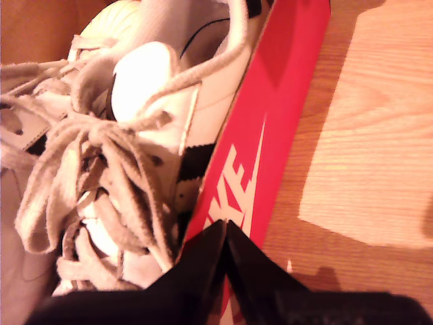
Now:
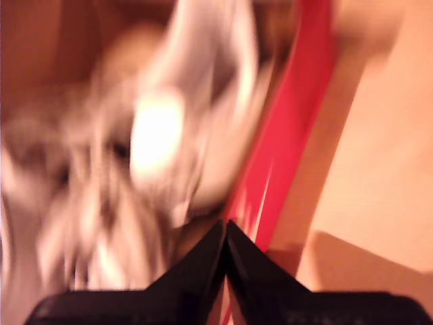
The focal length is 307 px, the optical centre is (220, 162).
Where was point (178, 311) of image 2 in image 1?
on the gripper
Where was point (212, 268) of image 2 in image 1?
on the gripper
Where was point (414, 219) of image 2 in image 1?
[377, 169]
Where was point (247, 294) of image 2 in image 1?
on the gripper
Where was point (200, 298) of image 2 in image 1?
on the gripper
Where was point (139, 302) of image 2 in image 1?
on the gripper
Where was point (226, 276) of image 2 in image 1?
on the gripper
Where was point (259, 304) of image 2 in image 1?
on the gripper
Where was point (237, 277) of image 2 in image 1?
on the gripper
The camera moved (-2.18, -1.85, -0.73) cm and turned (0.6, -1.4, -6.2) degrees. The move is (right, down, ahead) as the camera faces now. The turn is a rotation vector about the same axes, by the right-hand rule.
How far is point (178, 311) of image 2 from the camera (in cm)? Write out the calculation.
Same point in image 1: it moves with the camera, so can't triangulate
Depth by eye ~ 5.3 cm
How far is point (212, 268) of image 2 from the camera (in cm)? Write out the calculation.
Same point in image 1: it moves with the camera, so can't triangulate
Depth by eye ~ 9.1 cm
